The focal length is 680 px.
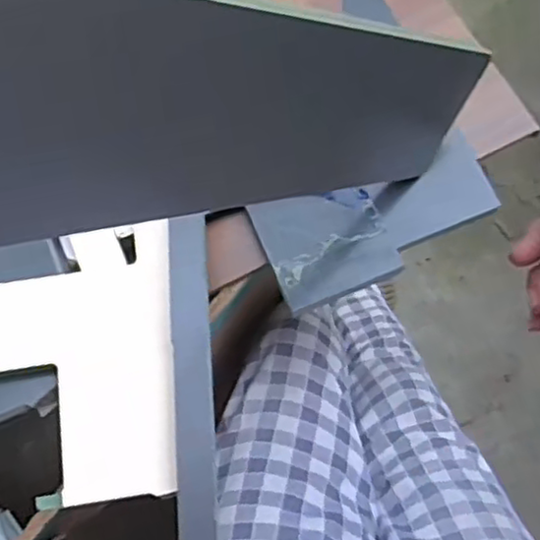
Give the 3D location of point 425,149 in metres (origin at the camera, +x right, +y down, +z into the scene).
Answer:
(0.123, -0.096, 0.539)

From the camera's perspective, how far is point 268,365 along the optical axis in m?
0.629

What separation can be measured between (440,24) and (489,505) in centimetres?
42.6

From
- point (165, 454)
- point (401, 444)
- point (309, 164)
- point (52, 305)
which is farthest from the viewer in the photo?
point (401, 444)

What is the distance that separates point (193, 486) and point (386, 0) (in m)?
0.444

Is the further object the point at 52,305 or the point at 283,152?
the point at 283,152

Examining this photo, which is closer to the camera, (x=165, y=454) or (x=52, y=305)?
(x=165, y=454)

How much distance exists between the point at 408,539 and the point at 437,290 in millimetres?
658

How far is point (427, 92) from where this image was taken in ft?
1.699

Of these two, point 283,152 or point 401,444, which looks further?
point 401,444

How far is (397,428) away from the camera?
685 mm

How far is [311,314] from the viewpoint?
67.3cm

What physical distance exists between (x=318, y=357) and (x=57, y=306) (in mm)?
247

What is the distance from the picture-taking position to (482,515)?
587 millimetres

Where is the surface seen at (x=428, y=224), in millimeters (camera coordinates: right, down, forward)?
(127, -36, 543)

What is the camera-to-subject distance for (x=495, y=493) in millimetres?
630

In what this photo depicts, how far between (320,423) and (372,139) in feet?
0.814

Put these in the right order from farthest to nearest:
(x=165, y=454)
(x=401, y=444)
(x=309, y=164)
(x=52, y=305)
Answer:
(x=401, y=444) > (x=309, y=164) > (x=52, y=305) > (x=165, y=454)

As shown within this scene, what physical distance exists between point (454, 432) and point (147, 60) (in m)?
0.466

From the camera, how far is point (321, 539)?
0.515 meters

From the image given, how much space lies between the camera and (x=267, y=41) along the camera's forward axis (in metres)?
0.554

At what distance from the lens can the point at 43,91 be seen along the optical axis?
0.617 m

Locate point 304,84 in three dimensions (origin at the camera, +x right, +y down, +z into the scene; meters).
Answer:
(0.028, -0.150, 0.551)
